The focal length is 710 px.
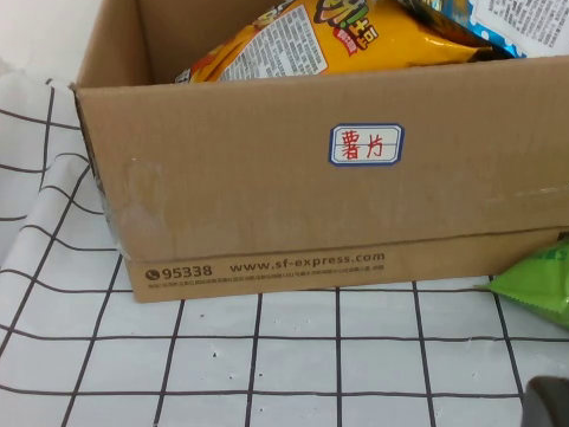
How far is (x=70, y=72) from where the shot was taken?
598 millimetres

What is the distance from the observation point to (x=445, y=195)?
394 mm

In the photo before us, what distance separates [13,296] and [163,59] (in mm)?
215

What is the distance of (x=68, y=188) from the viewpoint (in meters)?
0.514

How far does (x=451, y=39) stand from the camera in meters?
0.361

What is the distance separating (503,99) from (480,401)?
15.4cm

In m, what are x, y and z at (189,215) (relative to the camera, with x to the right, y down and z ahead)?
(-0.051, 0.001, 0.387)

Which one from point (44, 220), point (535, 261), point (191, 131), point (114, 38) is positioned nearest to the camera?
point (191, 131)

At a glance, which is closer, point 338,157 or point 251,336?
point 338,157

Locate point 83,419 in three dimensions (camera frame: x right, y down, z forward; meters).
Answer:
(-0.104, 0.106, 0.368)

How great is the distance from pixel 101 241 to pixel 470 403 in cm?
25.9

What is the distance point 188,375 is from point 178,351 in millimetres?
19

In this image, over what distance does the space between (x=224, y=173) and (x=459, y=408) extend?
0.562ft

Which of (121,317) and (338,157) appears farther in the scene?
(121,317)

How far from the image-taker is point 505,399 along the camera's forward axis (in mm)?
365

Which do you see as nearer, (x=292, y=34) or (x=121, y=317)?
(x=292, y=34)

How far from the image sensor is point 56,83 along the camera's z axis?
1.962ft

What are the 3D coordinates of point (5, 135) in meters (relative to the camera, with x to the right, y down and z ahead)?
(-0.211, -0.059, 0.551)

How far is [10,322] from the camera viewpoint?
16.45 inches

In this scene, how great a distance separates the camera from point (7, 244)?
1.601 ft

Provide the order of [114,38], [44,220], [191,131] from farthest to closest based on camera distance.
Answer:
[44,220] > [114,38] > [191,131]

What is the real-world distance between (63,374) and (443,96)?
0.250 meters

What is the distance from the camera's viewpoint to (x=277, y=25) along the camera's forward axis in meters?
0.387
